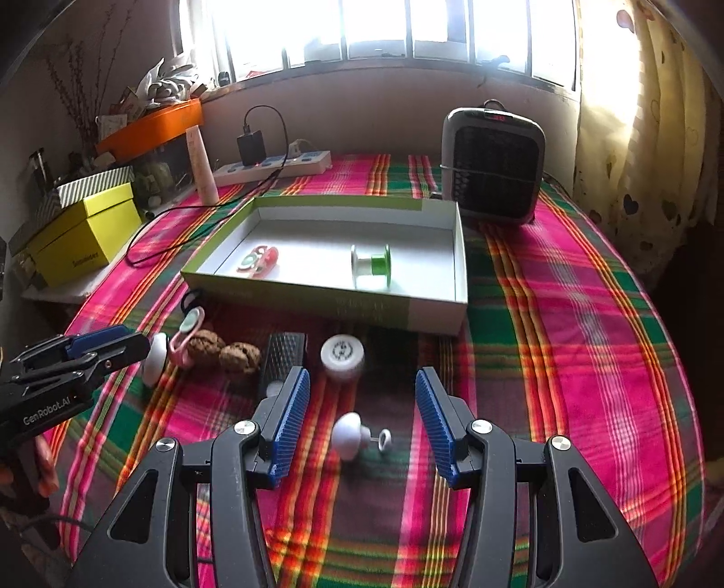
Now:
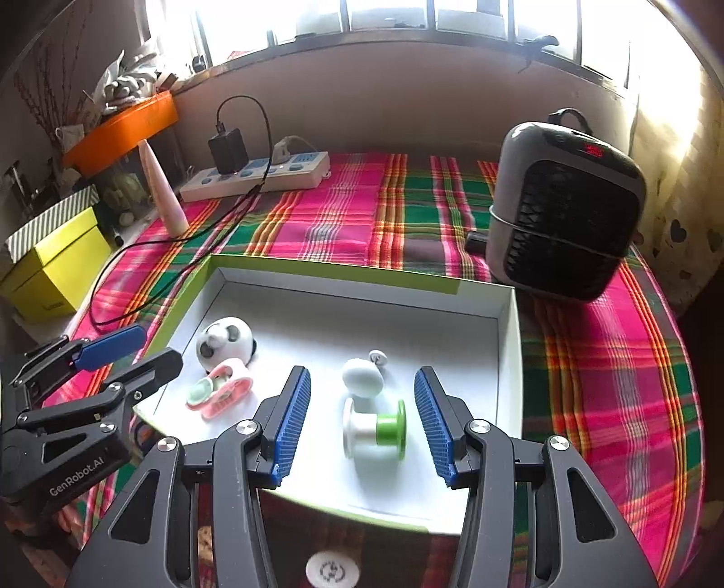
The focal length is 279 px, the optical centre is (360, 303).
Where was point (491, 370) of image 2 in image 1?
[447, 251]
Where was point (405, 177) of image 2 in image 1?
[388, 167]
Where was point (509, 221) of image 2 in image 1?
[450, 166]
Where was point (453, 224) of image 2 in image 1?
[422, 190]
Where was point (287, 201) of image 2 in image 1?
[300, 181]
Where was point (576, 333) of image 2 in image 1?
[513, 240]
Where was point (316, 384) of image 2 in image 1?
[329, 260]
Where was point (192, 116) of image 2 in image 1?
[217, 122]
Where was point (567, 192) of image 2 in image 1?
[483, 142]
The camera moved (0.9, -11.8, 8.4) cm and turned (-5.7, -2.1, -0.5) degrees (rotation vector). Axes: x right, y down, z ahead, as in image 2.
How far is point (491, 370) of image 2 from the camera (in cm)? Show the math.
In image 1: (447, 251)
Lens distortion: too large to triangulate
Depth ≈ 16.4 cm
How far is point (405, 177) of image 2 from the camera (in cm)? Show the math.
In image 1: (388, 167)
Lens distortion: too large to triangulate
Depth ≈ 34.1 cm
